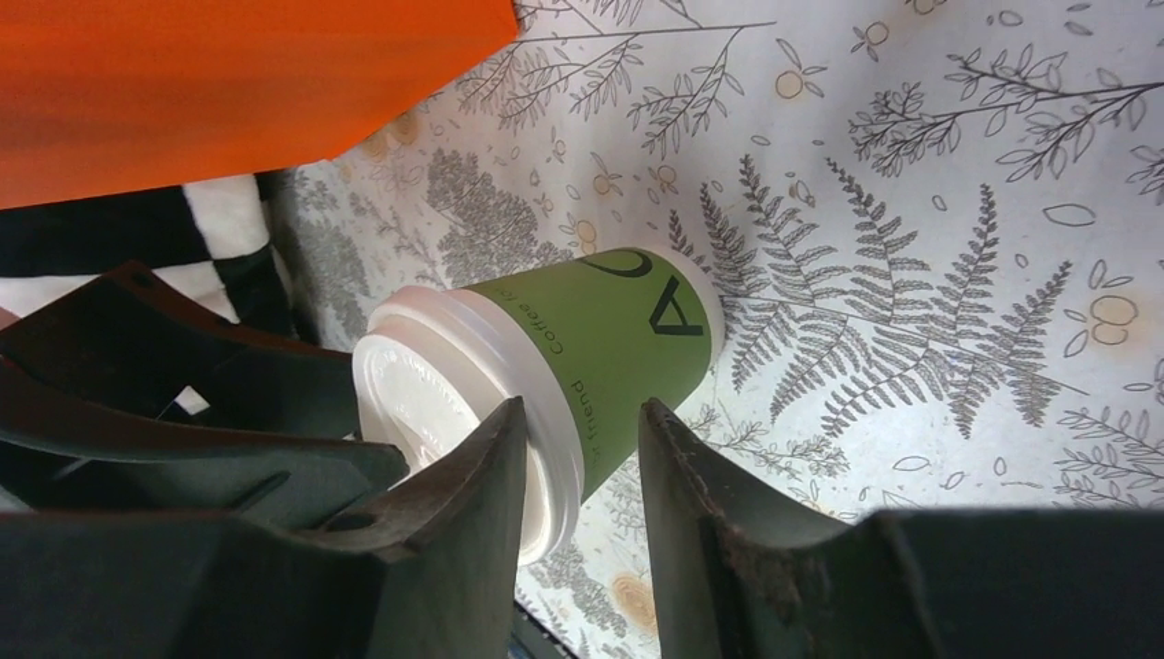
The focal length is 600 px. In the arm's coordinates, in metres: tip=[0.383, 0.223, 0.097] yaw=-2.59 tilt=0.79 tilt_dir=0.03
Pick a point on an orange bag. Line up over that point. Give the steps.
Orange bag: at (168, 92)
Spot straight below the gripper: (768, 284)
Gap right in the image ≈ -0.169 m
Gap up in the image ≈ 0.064 m
Image right, in the arm's axes = (cos(yaw), sin(yaw)) = (cos(-2.59), sin(-2.59)) = (-0.852, -0.524)
Image up, in the arm's axes = (-sin(yaw), cos(yaw)) = (0.524, -0.852)
Move = gap right · image right + gap up · image up = -0.169 · (-0.852, -0.524) + 0.064 · (0.524, -0.852) = (0.178, 0.034) m
New position = tip + move = (0.383, 0.223) + (0.178, 0.034) = (0.561, 0.257) m
Distance to move = √(0.178² + 0.034²) = 0.181 m
Lined up before the move (within 0.02 m)? 0.181 ≥ 0.02, so no
